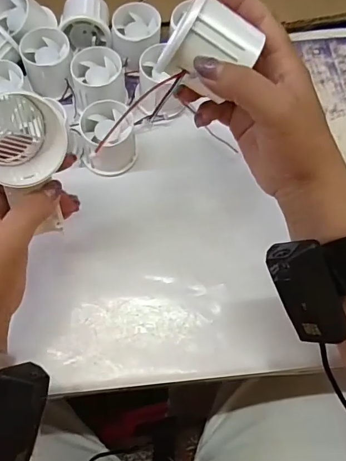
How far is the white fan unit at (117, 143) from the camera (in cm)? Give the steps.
Edge pixels: (106, 99), (106, 176)
Physical size ≈ 7.5 cm
Apparent size = 176 − 99 = 77 px
Focal length ≈ 410 px
Distance from the camera = focal length × physical size ÷ apparent size = 410 × 7.5 ÷ 77 = 39.9 cm
